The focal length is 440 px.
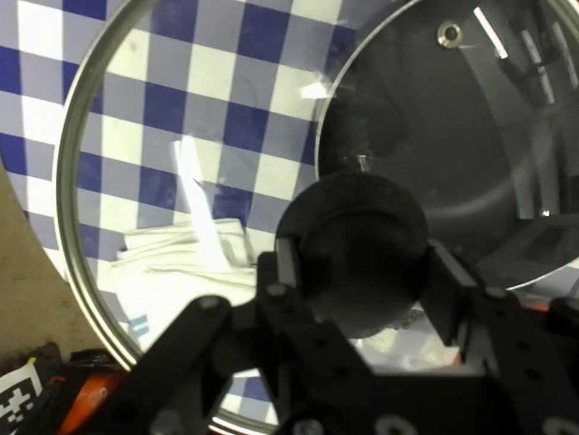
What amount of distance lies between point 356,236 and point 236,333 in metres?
0.058

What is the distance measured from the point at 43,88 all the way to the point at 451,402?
1.554 ft

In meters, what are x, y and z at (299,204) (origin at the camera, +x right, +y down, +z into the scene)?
(0.004, -0.005, 0.173)

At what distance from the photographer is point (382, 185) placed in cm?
17.1

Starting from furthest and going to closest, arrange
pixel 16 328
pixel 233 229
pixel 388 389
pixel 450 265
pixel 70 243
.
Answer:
pixel 16 328 > pixel 233 229 > pixel 70 243 > pixel 450 265 > pixel 388 389

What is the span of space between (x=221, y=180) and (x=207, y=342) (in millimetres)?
377

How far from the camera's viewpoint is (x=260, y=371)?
0.123 metres

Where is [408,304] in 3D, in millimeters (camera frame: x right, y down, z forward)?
(42, 31, 158)

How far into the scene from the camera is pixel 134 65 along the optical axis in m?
0.421

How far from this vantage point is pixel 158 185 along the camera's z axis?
1.562 ft

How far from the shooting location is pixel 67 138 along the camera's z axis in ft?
0.608

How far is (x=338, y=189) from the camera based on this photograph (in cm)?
16.9

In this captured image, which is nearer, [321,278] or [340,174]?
[321,278]

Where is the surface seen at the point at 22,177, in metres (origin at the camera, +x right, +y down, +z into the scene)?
(-0.296, -0.044, 0.481)

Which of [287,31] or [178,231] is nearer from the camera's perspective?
[287,31]

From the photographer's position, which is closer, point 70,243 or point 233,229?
point 70,243

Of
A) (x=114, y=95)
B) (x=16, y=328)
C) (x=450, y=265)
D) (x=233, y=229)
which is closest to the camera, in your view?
(x=450, y=265)

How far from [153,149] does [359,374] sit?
41.4cm

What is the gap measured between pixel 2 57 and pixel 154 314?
30.7 cm

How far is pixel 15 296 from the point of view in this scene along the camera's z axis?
1543 millimetres

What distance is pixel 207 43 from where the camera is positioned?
16.09 inches

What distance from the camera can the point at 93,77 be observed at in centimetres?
18.1

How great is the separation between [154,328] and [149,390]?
45.9 centimetres
